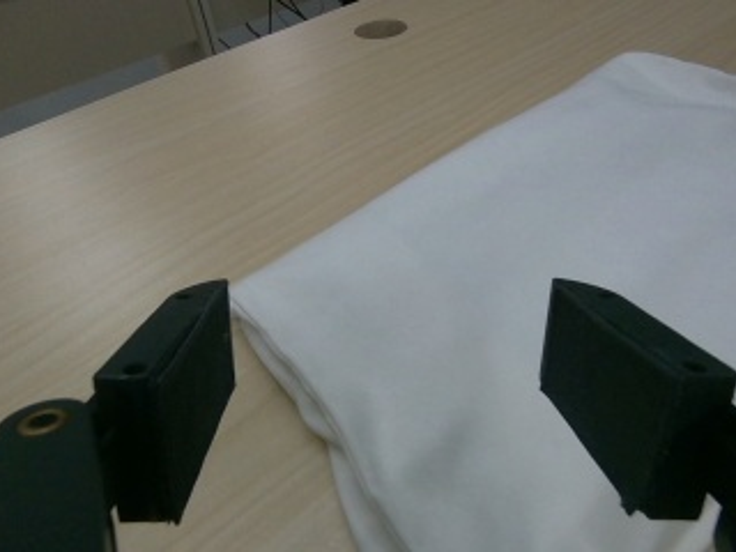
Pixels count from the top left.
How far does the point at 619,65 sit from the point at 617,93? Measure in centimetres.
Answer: 4.3 cm.
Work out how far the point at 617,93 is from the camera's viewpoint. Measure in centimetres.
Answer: 32.7 cm.
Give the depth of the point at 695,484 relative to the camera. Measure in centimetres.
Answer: 7.2 cm.
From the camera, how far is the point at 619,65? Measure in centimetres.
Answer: 35.5 cm.
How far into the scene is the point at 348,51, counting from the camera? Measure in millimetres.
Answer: 427 mm.
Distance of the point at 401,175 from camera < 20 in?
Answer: Yes.
